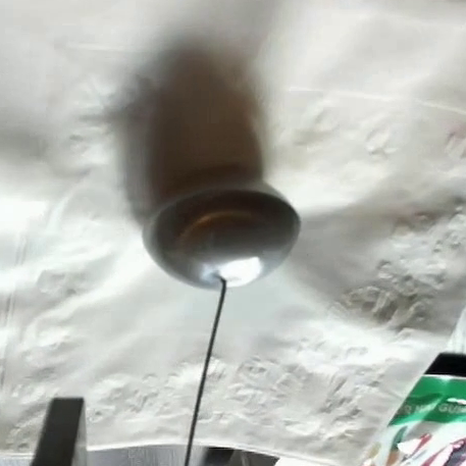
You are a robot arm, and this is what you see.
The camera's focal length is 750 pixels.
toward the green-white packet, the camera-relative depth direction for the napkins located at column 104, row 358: farther
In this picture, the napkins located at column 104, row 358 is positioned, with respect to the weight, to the left.
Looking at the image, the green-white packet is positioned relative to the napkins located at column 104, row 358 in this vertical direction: down.
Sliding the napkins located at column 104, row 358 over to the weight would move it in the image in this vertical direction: up.
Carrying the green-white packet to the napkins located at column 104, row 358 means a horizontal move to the left in the frame.
